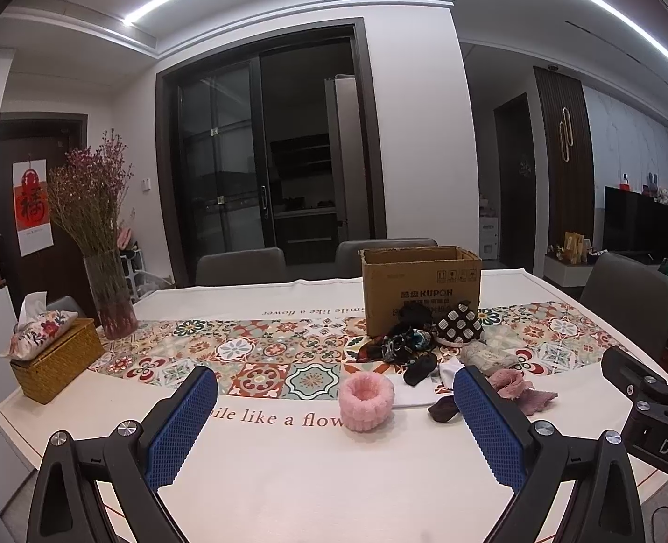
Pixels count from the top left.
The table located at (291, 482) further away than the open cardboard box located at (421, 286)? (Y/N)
N
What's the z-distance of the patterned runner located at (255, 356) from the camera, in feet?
1.7 feet
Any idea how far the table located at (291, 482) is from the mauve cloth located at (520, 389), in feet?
1.0 feet
